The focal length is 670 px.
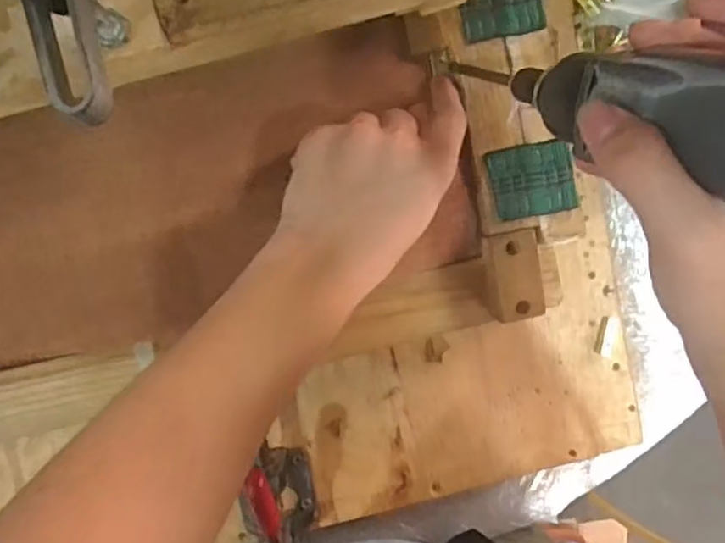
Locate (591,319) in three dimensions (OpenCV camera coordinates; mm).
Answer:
(173, 37, 504)

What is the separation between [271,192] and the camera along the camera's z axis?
0.42m

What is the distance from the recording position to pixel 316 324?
333 millimetres

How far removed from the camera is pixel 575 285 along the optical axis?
0.50 metres

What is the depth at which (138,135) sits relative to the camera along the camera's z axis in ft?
1.29

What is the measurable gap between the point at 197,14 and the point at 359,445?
1.056 ft

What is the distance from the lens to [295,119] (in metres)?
0.41

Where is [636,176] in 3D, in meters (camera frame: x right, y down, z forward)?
(0.100, -0.035, 0.242)

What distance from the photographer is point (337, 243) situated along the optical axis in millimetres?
346

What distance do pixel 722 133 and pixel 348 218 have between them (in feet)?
0.59

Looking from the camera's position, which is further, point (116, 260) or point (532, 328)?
point (532, 328)

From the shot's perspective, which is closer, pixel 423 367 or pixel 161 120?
pixel 161 120

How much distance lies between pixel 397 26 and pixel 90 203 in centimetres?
21.9

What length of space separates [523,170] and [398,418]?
8.04 inches

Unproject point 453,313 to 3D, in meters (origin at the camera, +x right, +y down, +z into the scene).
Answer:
(0.062, 0.029, 0.459)

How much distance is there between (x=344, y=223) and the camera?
13.70 inches

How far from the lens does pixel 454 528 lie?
536mm

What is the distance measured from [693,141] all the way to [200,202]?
0.897 feet

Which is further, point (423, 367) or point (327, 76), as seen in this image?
point (423, 367)

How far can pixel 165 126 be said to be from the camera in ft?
1.30

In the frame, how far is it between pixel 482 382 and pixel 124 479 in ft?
1.03
